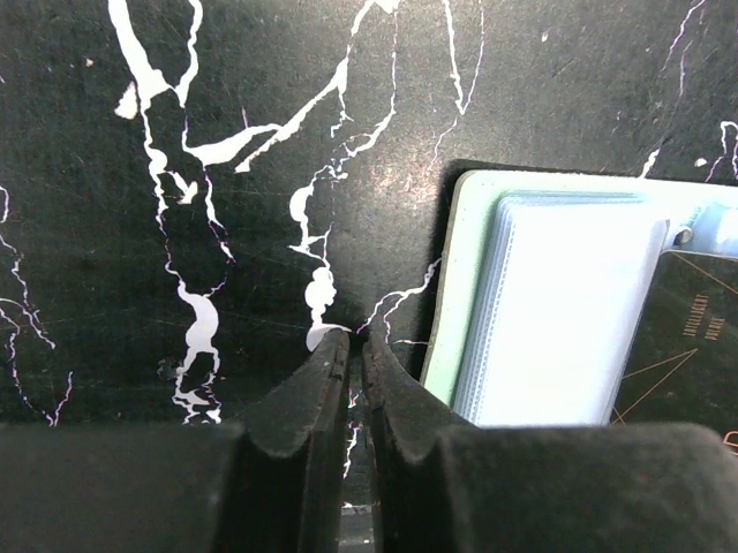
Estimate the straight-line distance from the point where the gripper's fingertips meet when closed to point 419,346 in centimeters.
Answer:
2.2

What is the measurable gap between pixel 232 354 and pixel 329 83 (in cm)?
7.9

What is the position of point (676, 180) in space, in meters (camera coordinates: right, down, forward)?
(0.093, -0.029, 0.152)

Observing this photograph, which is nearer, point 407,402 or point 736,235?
point 407,402

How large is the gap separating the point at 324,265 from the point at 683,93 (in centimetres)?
11.1

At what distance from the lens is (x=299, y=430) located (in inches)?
2.99

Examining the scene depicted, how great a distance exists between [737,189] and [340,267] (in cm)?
12.6

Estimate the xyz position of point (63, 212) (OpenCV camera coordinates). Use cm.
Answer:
(-7.2, -1.5, 11.6)

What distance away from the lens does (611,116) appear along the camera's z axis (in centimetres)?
13.8

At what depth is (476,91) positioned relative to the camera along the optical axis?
0.414 feet

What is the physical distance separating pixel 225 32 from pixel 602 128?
10.2cm

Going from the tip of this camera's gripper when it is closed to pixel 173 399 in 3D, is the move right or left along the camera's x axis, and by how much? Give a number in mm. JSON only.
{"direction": "left", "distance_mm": 53}

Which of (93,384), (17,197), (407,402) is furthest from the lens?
(93,384)

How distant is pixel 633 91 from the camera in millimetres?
136

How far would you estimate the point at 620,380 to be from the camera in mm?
166

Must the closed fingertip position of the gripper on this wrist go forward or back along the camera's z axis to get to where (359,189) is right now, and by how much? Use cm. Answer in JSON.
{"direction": "back", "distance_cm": 1.9}

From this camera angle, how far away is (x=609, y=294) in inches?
6.00

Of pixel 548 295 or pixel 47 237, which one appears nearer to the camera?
pixel 47 237

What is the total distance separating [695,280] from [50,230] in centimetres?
17.7

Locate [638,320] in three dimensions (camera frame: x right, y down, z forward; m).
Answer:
(0.085, 0.014, 0.158)

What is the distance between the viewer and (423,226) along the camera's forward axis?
0.14 metres

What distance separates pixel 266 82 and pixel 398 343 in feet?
0.28

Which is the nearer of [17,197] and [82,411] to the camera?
[17,197]

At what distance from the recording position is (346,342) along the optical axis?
5.54 inches

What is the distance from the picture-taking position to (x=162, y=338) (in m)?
0.14

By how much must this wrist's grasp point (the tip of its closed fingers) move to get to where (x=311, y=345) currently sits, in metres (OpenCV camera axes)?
(-0.012, 0.001, -0.001)

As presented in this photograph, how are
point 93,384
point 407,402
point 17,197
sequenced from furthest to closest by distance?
point 93,384, point 17,197, point 407,402
